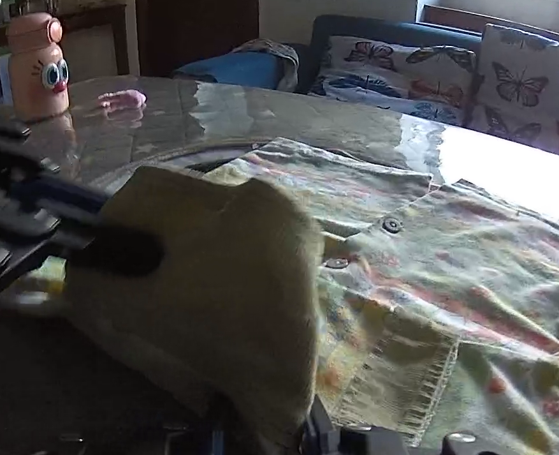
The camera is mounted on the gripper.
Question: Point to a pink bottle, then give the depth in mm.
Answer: [36, 66], 572 millimeters

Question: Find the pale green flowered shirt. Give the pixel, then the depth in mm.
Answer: [457, 258], 296 millimeters

